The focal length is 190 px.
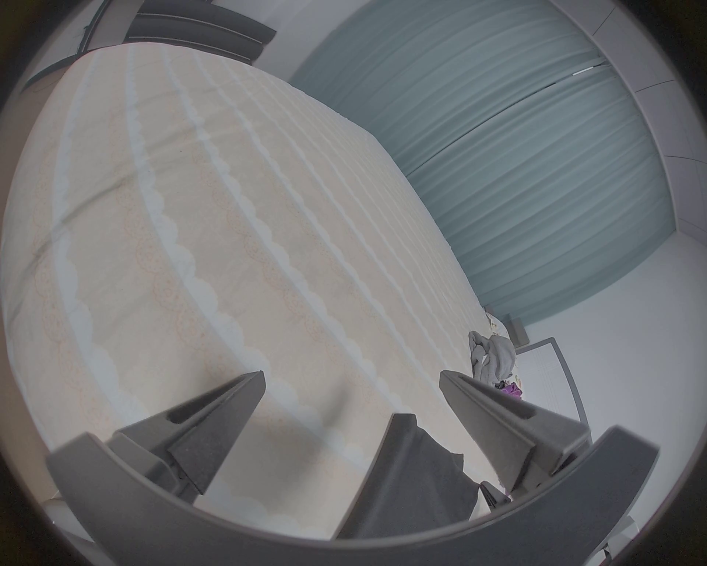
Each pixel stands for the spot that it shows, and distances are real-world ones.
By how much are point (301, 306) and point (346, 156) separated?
427 mm

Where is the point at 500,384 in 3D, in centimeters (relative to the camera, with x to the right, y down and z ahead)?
(52.9, 36.0, 52.8)

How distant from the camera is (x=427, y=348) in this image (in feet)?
0.992

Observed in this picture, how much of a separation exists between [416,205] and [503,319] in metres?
1.489

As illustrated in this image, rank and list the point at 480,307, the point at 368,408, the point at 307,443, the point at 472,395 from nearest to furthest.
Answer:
the point at 472,395 → the point at 307,443 → the point at 368,408 → the point at 480,307

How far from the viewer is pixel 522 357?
3.649ft

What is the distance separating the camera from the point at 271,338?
13.0cm

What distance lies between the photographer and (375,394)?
0.177 m

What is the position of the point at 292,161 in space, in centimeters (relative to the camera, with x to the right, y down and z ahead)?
(-8.8, -17.7, 24.3)

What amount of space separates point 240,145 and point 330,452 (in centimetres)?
32.8

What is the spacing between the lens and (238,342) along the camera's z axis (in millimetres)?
112

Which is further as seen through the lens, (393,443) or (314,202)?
(314,202)

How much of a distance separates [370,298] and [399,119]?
1.636 meters

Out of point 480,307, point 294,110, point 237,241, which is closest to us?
point 237,241

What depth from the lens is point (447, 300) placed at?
1.712 ft

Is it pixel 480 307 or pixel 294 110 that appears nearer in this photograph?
pixel 294 110

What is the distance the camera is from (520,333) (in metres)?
1.293

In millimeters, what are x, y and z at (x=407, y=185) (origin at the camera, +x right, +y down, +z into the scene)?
(309, -552, 988)

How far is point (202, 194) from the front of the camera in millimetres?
128

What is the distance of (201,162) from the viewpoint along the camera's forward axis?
0.135 meters

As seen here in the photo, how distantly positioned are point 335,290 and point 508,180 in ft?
5.297

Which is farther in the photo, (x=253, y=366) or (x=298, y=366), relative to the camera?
(x=298, y=366)

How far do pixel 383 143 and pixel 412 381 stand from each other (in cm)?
167.2
